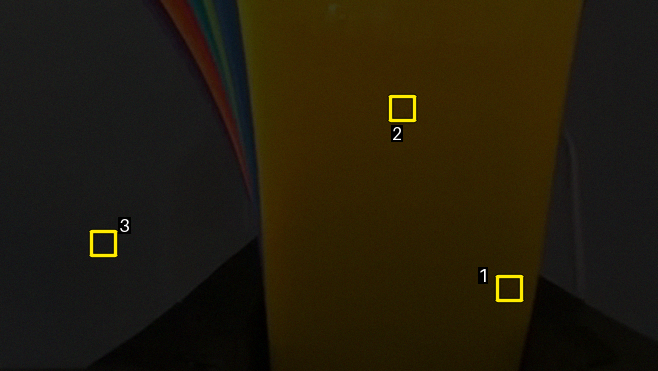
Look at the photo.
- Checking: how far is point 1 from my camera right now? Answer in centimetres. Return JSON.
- {"estimate_cm": 6.8}
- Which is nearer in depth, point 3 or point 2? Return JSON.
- {"estimate": "point 2"}
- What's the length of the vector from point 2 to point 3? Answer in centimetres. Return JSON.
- {"estimate_cm": 29.3}
